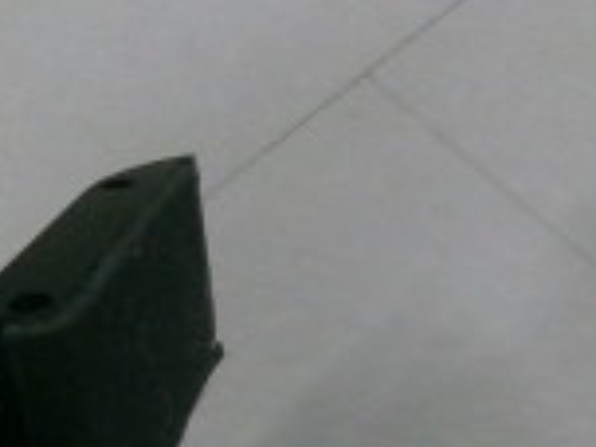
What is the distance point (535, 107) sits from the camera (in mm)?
150

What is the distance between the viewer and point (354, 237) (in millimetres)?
143

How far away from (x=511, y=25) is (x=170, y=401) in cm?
9.9

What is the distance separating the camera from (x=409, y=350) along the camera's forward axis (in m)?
0.132

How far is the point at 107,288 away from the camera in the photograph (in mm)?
86

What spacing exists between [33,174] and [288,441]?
68mm

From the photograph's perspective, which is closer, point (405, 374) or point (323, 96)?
point (405, 374)

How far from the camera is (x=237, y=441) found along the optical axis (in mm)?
129

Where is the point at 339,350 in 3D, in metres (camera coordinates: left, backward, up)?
(-0.007, -0.134, -0.020)

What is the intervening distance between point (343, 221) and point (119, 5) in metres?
0.067

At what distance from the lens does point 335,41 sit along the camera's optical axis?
0.542 ft

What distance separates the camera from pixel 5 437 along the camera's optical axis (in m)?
0.082

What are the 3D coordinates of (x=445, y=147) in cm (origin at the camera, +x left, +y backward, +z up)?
(-2.6, -14.9, 1.3)

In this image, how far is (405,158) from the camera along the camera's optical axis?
0.490 ft

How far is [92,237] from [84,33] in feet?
0.303

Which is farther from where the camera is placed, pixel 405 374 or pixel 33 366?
pixel 405 374

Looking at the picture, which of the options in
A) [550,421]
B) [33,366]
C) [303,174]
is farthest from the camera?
[303,174]

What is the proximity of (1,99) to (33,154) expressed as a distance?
15 millimetres

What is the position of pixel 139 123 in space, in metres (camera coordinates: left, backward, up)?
(0.028, -0.162, 0.018)

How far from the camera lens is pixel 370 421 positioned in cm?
12.7

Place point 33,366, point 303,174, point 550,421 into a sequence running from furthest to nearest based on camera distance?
point 303,174
point 550,421
point 33,366

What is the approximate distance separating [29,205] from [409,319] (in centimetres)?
7.0
